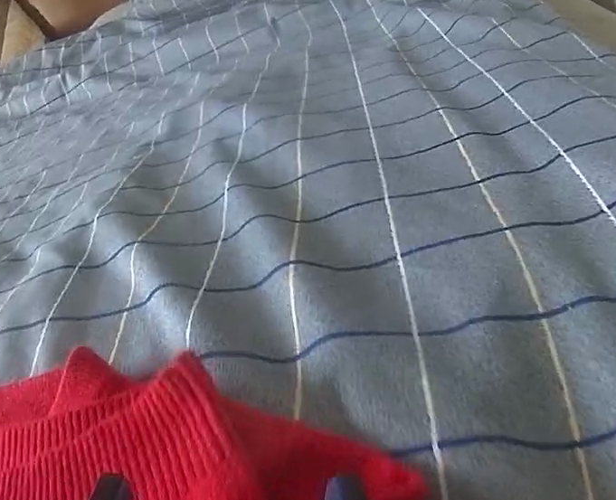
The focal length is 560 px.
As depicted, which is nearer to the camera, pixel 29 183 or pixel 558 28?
pixel 558 28

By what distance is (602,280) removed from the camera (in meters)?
0.19

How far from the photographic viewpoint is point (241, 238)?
29.3cm

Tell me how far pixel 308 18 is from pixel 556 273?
25.19 inches

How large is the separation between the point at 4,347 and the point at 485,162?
0.925 feet

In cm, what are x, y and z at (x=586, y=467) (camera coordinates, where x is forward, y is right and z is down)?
(14.4, 8.6, 6.0)

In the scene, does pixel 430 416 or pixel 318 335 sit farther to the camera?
pixel 318 335

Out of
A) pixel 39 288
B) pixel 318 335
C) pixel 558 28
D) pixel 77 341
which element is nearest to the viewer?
pixel 318 335

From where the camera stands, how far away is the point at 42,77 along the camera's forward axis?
3.355 feet

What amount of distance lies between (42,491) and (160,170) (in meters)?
0.29

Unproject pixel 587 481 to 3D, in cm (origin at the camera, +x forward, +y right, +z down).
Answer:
(14.1, 8.6, 6.4)

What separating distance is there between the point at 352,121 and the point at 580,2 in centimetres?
62.3

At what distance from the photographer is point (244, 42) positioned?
0.74m

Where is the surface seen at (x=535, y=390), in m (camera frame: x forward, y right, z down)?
(0.168, 0.076, 0.042)

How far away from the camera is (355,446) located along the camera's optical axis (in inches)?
6.25

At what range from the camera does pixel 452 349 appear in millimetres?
188

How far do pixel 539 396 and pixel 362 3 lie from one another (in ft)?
2.29

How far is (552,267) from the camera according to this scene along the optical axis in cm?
20.7

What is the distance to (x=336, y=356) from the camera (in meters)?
0.20

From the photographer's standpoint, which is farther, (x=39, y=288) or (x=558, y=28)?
(x=558, y=28)

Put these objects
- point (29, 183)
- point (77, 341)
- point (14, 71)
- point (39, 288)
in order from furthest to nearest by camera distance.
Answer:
point (14, 71), point (29, 183), point (39, 288), point (77, 341)

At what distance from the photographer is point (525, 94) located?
1.108 feet

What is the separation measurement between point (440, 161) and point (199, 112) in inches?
11.33
